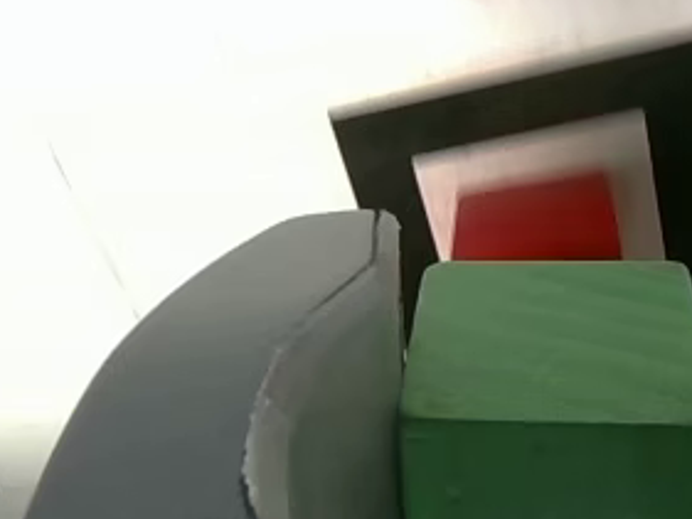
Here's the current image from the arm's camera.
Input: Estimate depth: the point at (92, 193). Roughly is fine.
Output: 28 centimeters
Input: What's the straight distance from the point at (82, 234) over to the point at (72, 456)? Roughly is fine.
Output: 21 centimeters
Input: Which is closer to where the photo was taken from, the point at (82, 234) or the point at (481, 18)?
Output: The point at (481, 18)
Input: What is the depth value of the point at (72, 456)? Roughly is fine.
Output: 8 centimeters
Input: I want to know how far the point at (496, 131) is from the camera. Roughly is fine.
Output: 25 centimeters
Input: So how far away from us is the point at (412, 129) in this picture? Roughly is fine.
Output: 25 centimeters
